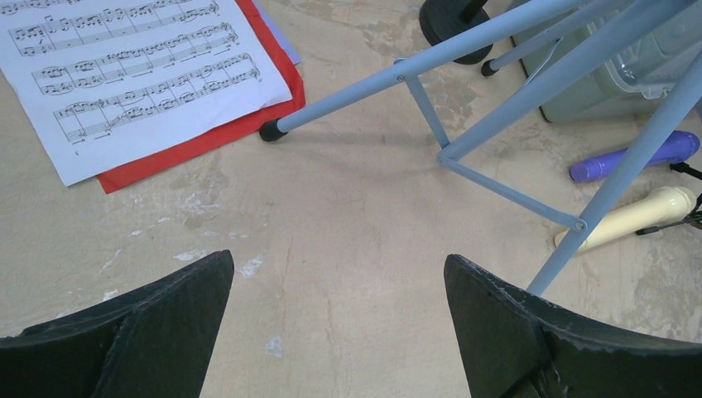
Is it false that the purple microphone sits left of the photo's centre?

Yes

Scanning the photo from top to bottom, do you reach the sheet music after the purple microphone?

No

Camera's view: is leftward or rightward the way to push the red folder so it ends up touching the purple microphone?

Rightward

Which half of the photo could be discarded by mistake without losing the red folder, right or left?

Right

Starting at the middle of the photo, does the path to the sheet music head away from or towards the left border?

Towards

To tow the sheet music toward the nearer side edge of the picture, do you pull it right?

No

